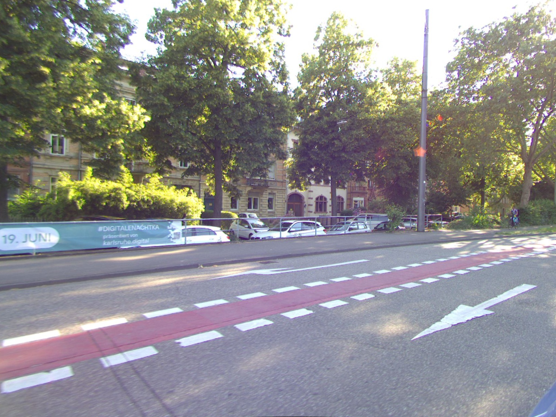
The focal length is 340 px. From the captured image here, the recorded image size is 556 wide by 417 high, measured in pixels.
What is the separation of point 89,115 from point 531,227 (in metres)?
26.7

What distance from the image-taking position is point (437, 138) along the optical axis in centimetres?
3103

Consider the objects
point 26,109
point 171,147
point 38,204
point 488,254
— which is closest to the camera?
point 488,254

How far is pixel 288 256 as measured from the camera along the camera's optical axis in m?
10.3

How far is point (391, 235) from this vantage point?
1581cm

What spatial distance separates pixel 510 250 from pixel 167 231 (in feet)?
38.2

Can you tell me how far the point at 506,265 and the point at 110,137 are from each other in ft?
44.1

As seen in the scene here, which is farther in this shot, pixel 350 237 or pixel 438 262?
pixel 350 237

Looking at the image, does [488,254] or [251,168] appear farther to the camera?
[251,168]

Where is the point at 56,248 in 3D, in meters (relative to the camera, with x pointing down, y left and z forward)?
(0.99, 5.74, 9.25)

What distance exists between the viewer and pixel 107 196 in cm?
2338

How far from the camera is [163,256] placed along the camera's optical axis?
9289mm

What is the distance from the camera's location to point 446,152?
35469mm

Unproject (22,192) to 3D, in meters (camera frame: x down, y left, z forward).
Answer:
(-1.12, 18.80, 26.30)

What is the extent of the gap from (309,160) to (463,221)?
11570mm

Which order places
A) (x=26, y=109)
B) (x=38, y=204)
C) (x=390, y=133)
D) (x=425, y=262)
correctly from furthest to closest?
(x=390, y=133)
(x=38, y=204)
(x=26, y=109)
(x=425, y=262)

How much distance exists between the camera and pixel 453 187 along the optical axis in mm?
42802

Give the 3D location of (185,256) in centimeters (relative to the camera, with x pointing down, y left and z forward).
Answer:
(124, 248, 940)

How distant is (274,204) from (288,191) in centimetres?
265

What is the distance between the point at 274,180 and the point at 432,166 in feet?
57.8

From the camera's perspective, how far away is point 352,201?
165 ft

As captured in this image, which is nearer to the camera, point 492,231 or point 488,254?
point 488,254

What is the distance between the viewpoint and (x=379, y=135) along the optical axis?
90.4 feet
